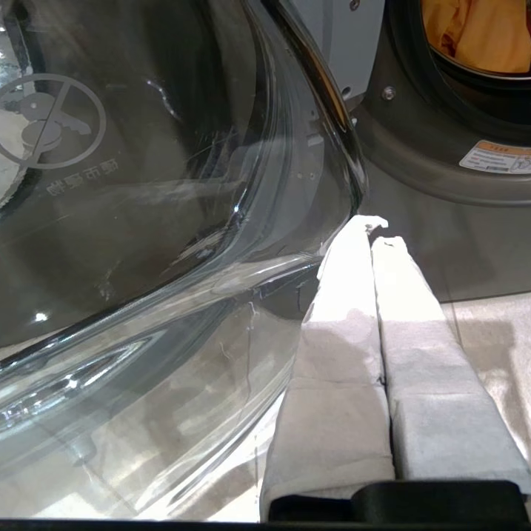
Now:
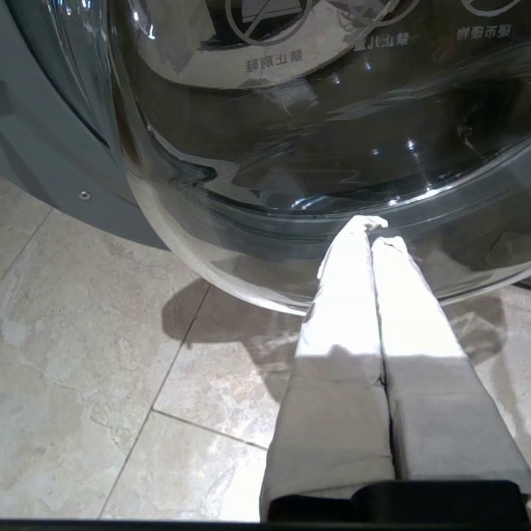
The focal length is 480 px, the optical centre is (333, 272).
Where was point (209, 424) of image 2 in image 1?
out of view
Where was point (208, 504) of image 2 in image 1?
out of view
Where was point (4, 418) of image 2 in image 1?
out of view
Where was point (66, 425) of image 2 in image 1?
out of view
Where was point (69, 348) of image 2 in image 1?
out of view
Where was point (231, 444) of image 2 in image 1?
out of view
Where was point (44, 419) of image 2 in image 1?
out of view
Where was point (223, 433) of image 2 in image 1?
out of view
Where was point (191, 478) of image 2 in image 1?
out of view
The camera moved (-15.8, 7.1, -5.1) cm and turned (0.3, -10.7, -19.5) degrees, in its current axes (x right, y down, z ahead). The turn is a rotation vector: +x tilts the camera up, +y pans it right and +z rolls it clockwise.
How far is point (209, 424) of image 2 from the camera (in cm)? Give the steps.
Match in image 1: out of view, so can't triangulate
Depth: about 69.5 cm
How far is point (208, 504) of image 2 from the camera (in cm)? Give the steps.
Match in image 1: out of view, so can't triangulate
Depth: about 64.7 cm
